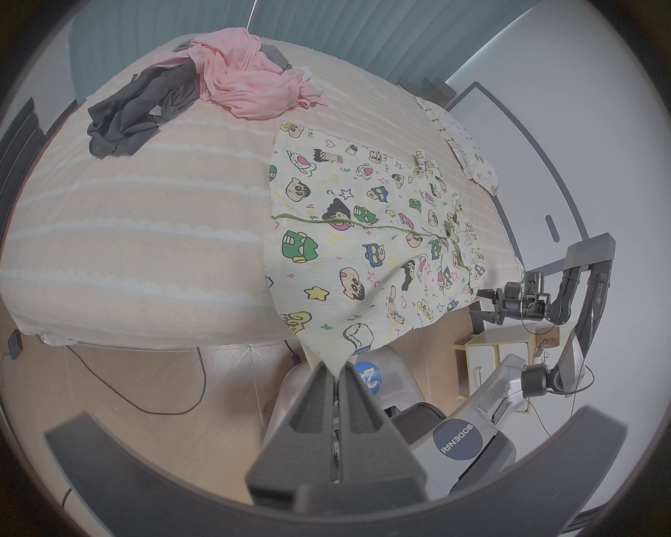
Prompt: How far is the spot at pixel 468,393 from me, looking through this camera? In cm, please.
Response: 84.3 centimetres

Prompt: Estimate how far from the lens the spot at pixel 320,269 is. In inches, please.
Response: 9.1 inches

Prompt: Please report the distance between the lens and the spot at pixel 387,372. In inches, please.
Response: 17.0 inches

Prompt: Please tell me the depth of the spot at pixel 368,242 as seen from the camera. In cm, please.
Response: 28.0 centimetres

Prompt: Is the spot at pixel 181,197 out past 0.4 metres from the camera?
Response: no

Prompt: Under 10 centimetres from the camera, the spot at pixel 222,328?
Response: no

